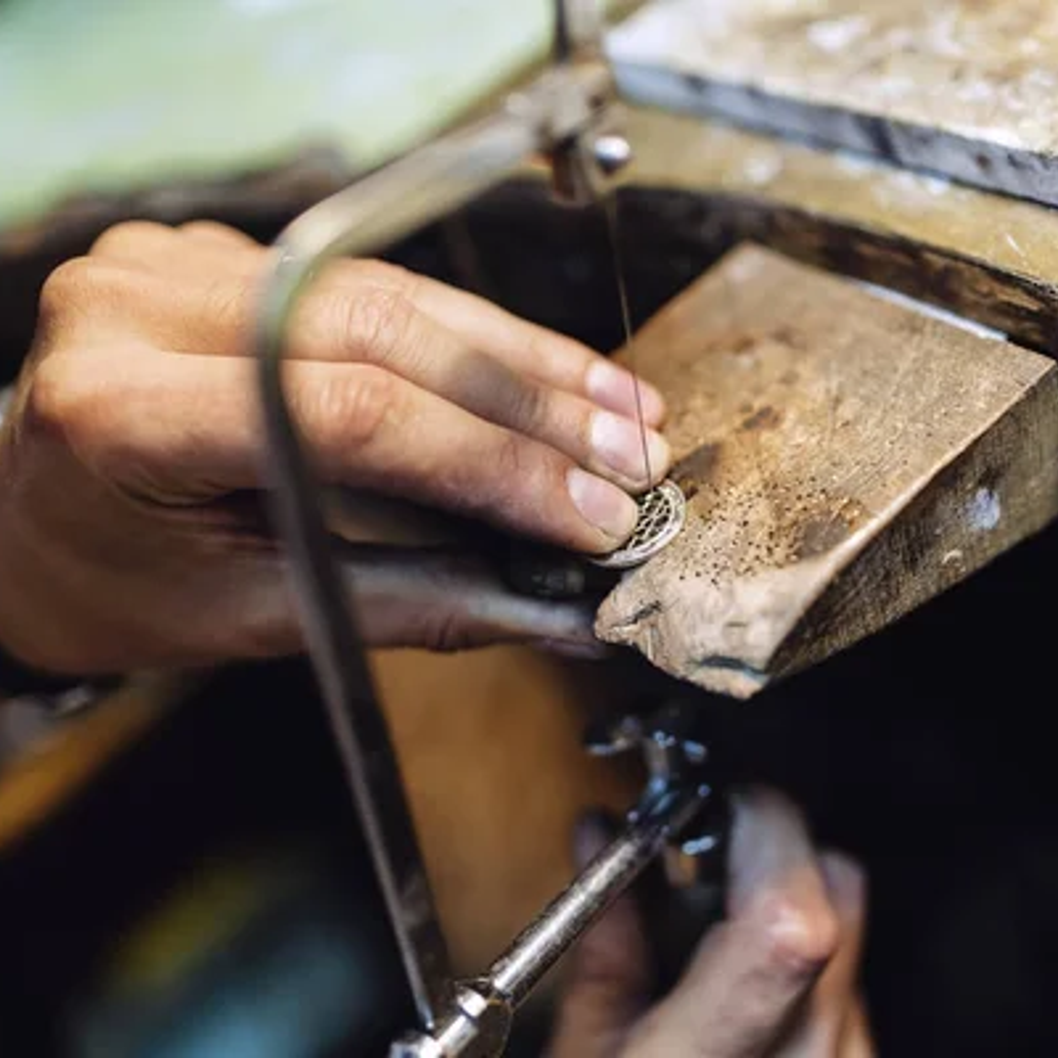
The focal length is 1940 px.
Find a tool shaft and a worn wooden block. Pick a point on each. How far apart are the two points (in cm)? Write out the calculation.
Tool shaft: at (593, 890), depth ~ 35.1 cm
Worn wooden block: at (826, 469), depth ~ 34.5 cm
Offset in the image plane ~ 8.6 cm
Depth offset = 35.1 - 34.5 = 0.6 cm
Straight-line distance = sqrt(offset in the image plane**2 + depth offset**2) = sqrt(8.6**2 + 0.6**2) = 8.6 cm
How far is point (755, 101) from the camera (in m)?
0.426
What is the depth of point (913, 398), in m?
0.353
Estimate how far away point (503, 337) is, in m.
0.354
